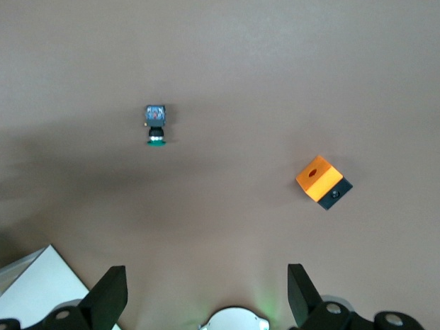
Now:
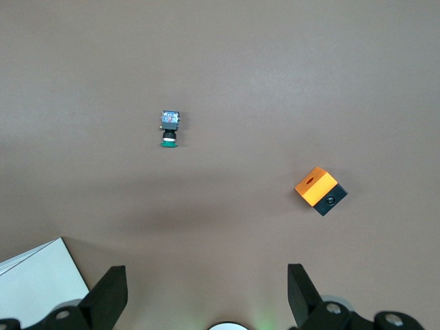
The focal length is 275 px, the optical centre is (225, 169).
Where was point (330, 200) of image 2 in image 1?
[334, 194]
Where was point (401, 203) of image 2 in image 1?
[404, 186]
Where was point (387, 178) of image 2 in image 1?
[392, 162]
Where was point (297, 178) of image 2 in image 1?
[298, 168]
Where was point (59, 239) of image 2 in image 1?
[49, 246]
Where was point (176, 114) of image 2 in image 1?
[161, 108]
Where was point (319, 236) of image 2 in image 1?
[321, 224]
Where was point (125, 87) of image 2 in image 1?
[98, 78]
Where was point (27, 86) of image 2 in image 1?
out of view
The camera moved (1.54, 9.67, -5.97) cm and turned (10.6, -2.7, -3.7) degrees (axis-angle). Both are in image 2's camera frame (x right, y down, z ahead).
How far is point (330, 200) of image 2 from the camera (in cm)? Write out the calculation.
Same point in image 1: (334, 194)
Lens distortion: small
With the camera's turn undone = (334, 194) rotated by (-10.6, 2.7, 3.7) degrees = (350, 256)
Parallax in y = 256 − 200 = 56 px
Pixels from centre = 256 − 169 = 87 px
Depth = (focal length × move down − pixels from centre × move ahead) ÷ parallax = (275 × 9.67 − 87 × (-5.97)) ÷ 56 = (2659.25 − (-519.39)) ÷ 56 = 3178.64 ÷ 56 = 56.8 cm
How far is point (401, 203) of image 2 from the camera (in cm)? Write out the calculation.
Same point in image 1: (404, 186)
Lens distortion: small
With the camera's turn undone = (404, 186) rotated by (-10.6, 2.7, 3.7) degrees = (426, 253)
Parallax in y = 253 − 203 = 50 px
Pixels from centre = 253 − 169 = 84 px
Depth = (focal length × move down − pixels from centre × move ahead) ÷ parallax = (275 × 9.67 − 84 × (-5.97)) ÷ 50 = (2659.25 − (-501.48)) ÷ 50 = 3160.73 ÷ 50 = 63.2 cm
